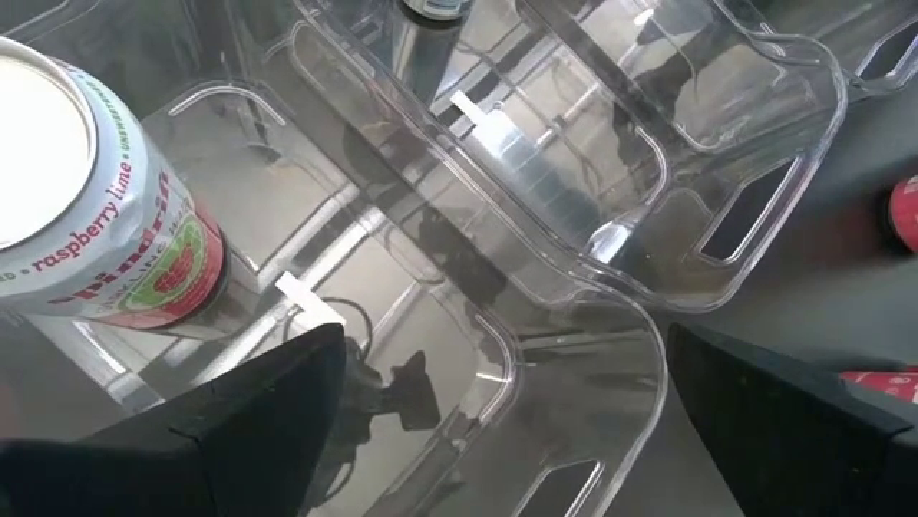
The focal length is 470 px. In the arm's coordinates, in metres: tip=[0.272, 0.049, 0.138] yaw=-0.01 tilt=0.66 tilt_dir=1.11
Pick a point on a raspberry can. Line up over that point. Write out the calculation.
Raspberry can: at (112, 246)
Where the gripper would land: (396, 363)
Error right in the picture ≈ -0.094 m
Error up in the picture ≈ 0.025 m
Picture right, in the arm's axes = (cos(yaw), sin(yaw)) = (cos(-0.01), sin(-0.01)) = (1.000, -0.010)
Picture up, in the arm's axes = (-sin(yaw), cos(yaw)) = (0.010, 1.000)
Move = error right * picture right + error up * picture up = -0.094 * (1.000, -0.010) + 0.025 * (0.010, 1.000) = (-0.094, 0.026) m
New position = tip + move = (0.272, 0.049) + (-0.094, 0.026) = (0.178, 0.075) m
Length of the move = sqrt((-0.094)^2 + 0.026^2) = 0.098 m
Lined up before the move (within 0.02 m)? 0.098 >= 0.02, so no
